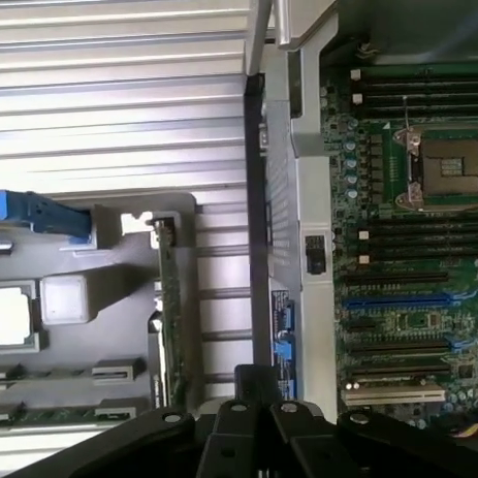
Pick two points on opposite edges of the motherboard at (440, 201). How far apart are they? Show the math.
Physical span ~ 30.4 cm
Edges: (437, 65), (447, 412)
Apparent span = sqrt((447 - 437)**2 + (412 - 65)**2) = 347 px
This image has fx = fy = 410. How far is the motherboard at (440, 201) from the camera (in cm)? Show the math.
Depth = focal length * physical span / apparent span = 410 * 30.4 / 347 = 35.9 cm
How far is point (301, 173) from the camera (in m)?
0.20
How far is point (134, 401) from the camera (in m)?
0.37
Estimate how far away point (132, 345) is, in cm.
37.1
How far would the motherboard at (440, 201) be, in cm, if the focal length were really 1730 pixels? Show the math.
Depth = focal length * physical span / apparent span = 1730 * 30.4 / 347 = 151.6 cm
